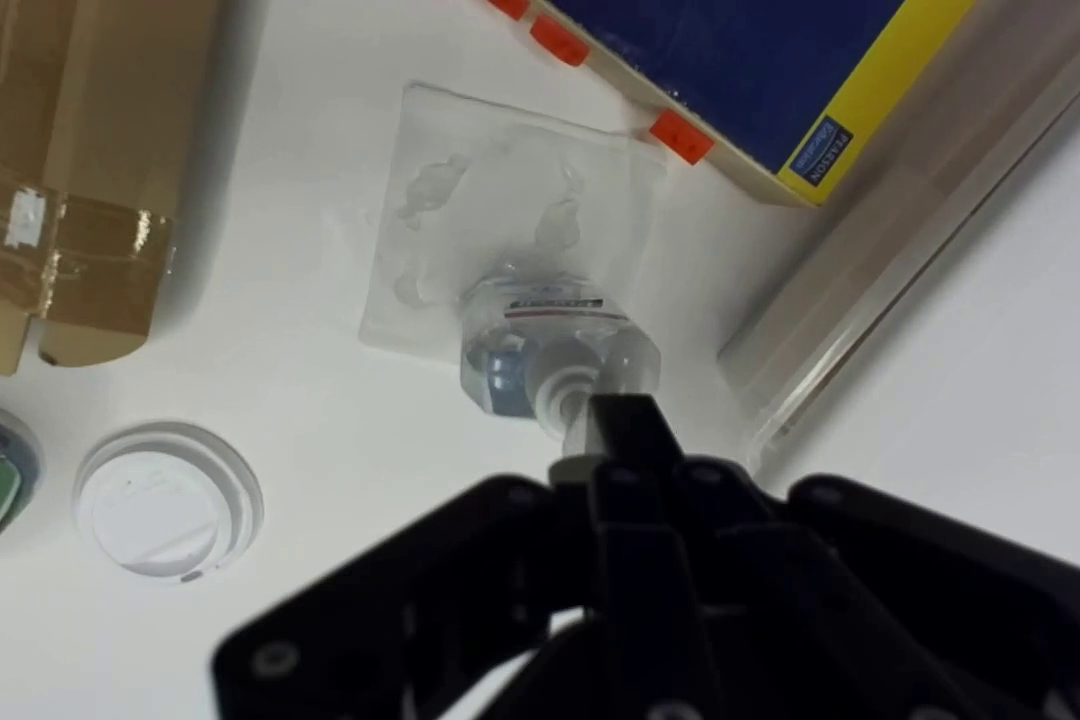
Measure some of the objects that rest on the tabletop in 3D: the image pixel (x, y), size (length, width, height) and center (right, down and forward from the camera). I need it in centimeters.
white plastic cup lid: [165, 502], [8.1, 8.0, 1.7], [-18.3, 6.9, 35.4] cm

